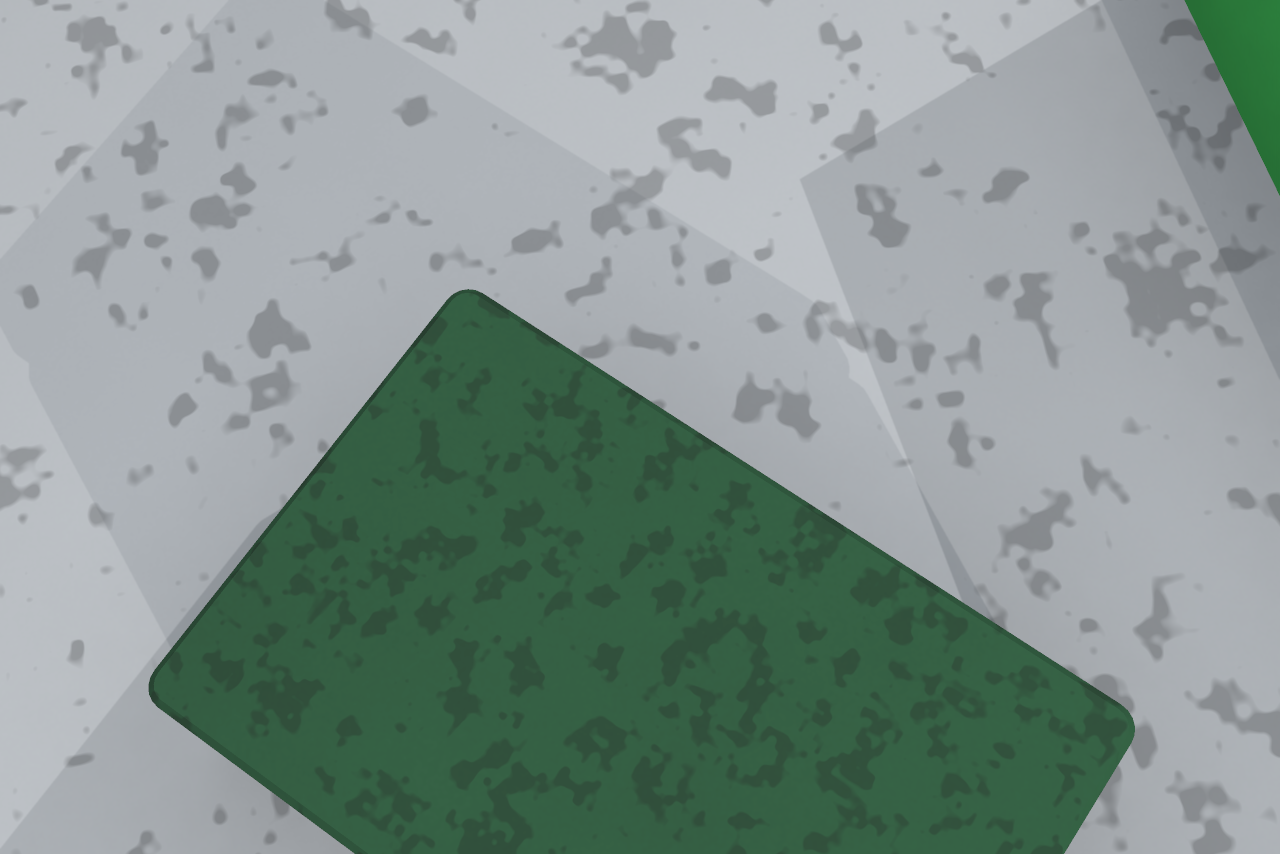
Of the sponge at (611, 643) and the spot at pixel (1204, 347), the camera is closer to the sponge at (611, 643).
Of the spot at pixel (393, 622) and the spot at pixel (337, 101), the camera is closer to the spot at pixel (393, 622).
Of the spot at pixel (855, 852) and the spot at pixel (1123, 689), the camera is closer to the spot at pixel (855, 852).
